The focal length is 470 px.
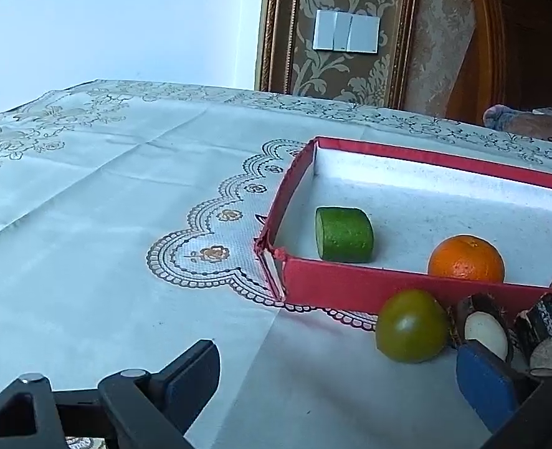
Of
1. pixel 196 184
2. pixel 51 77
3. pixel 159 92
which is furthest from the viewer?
pixel 51 77

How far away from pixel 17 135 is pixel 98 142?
116 millimetres

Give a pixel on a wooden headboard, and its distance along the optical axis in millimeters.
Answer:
(550, 52), 1303 millimeters

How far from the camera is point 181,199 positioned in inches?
13.75

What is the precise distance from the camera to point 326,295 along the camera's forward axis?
0.232 meters

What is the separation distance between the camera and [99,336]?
0.210 m

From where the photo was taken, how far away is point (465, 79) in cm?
121.9

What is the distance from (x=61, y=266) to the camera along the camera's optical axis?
0.259 metres

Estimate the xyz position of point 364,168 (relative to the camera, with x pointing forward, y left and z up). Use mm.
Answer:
(392, -75, 48)

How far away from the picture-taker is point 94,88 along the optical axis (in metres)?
0.689

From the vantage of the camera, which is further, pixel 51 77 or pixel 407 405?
pixel 51 77

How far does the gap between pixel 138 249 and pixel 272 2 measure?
754mm

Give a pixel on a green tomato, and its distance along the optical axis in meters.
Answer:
(413,326), 0.197 meters

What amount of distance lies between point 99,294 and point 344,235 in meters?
0.141

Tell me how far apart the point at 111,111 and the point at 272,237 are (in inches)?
15.75

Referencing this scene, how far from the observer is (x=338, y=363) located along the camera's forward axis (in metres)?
0.206

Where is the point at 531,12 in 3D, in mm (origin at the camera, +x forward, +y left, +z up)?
(1221, -796, 696)

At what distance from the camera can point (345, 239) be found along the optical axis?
26.4 centimetres

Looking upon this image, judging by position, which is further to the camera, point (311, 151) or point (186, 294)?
point (311, 151)
